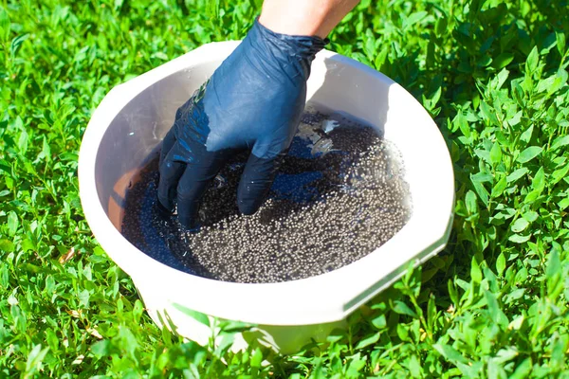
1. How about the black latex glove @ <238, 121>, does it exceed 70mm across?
Yes
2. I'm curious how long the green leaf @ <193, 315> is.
35mm
